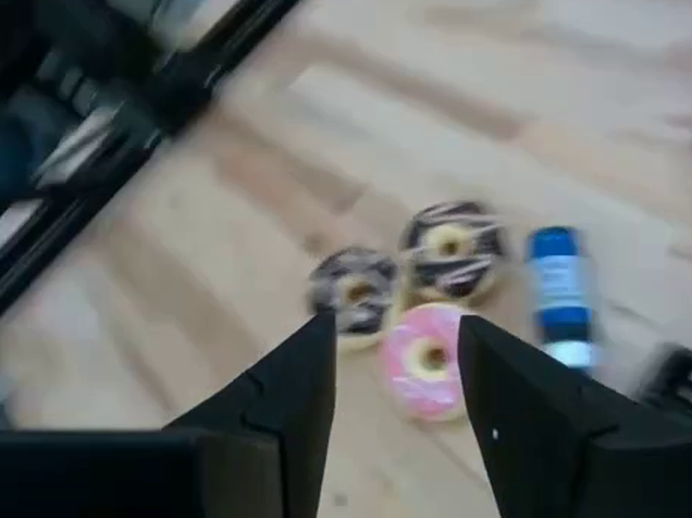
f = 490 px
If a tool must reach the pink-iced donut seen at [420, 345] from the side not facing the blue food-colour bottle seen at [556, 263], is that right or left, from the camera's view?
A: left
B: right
A
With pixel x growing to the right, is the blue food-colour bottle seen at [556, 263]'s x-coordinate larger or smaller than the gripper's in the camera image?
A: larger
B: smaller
A
